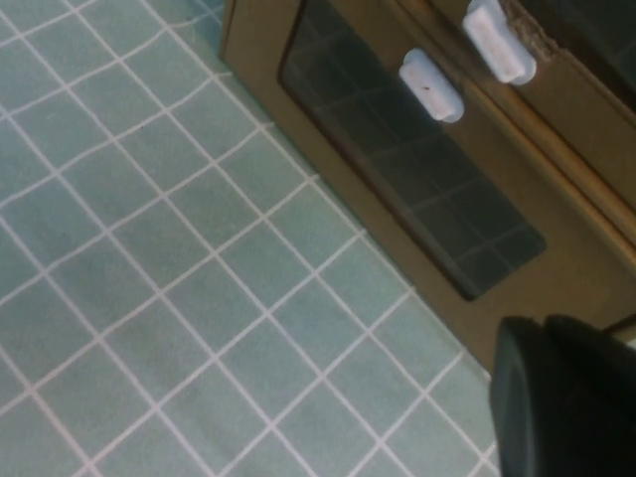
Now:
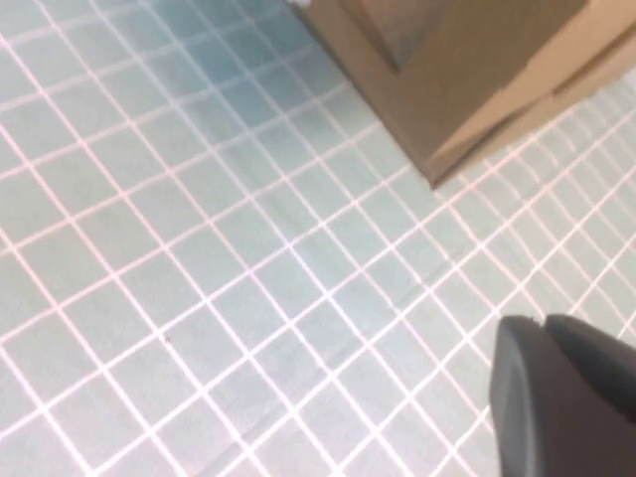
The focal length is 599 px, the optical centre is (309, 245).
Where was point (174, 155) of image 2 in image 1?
[105, 431]
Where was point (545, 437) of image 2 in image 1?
on the gripper
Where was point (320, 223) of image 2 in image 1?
out of view
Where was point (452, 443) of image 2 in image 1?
out of view
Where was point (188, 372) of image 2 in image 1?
out of view
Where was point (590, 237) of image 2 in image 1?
out of view
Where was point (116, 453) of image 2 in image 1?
out of view
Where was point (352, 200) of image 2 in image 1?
[381, 436]
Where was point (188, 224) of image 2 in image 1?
out of view
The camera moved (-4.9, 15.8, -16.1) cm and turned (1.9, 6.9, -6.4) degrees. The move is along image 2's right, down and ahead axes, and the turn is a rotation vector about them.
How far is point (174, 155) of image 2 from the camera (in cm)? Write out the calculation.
In image 1: (105, 431)
Lens distortion: small
Corrected for the turn = (105, 431) rotated by (-1.9, -6.9, 6.4) degrees = (-4, 434)
Parallax in y = 434 − 155 = 279 px
Pixels from centre = 434 − 245 = 189 px
Depth = (focal length × move down − pixels from centre × move ahead) / parallax = (599 × 15.8 − 189 × (-16.1)) / 279 = (9464.2 − (-3042.9)) / 279 = 12507.1 / 279 = 44.8 cm
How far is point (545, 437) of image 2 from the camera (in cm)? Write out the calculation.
In image 1: it moves with the camera, so can't triangulate
Depth by eye ≈ 7.3 cm
